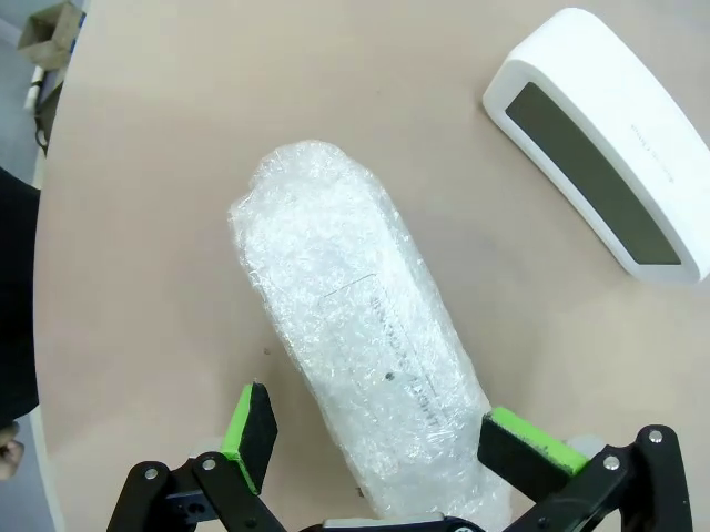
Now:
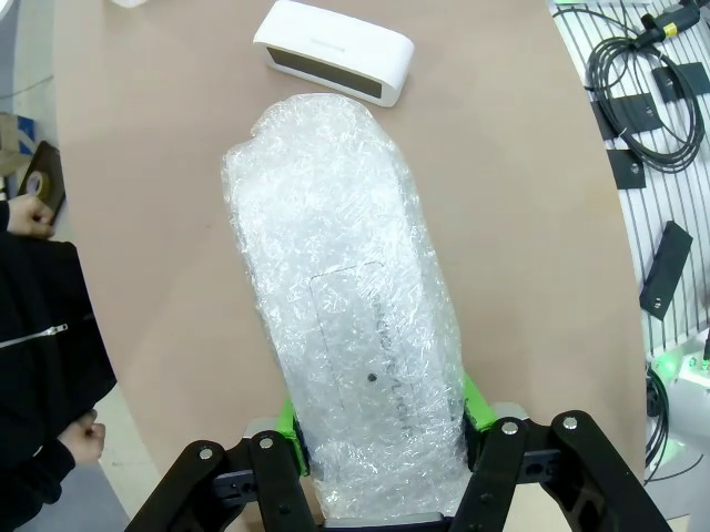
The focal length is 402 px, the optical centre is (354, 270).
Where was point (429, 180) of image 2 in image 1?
[623, 405]
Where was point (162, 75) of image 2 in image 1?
[272, 27]
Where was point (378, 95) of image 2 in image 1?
[641, 263]
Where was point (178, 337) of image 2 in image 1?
hidden
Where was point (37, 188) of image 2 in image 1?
hidden
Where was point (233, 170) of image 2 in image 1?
moved
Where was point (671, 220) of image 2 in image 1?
out of view
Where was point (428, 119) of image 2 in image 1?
[660, 313]
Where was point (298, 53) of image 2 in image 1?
[591, 132]
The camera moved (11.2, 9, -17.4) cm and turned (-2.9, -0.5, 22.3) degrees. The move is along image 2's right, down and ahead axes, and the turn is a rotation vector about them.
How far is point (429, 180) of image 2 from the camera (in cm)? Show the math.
In image 1: (623, 405)
Lens distortion: too large to triangulate
Estimated depth ~ 37.1 cm
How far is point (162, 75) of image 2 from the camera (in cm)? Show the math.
In image 1: (272, 27)
Lens distortion: too large to triangulate
Estimated depth ~ 37.0 cm
